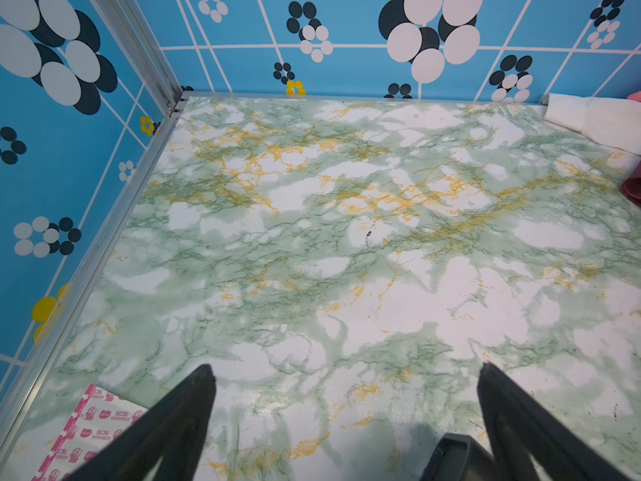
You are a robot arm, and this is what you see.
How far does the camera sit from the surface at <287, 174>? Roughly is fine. About 39 centimetres from the camera.
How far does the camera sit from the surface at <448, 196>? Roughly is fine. About 36 centimetres from the camera.
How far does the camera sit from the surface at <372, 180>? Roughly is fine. About 38 centimetres from the camera.
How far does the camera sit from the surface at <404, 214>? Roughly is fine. About 35 centimetres from the camera.
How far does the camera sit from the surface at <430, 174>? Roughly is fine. About 37 centimetres from the camera.
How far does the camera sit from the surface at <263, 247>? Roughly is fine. About 34 centimetres from the camera.
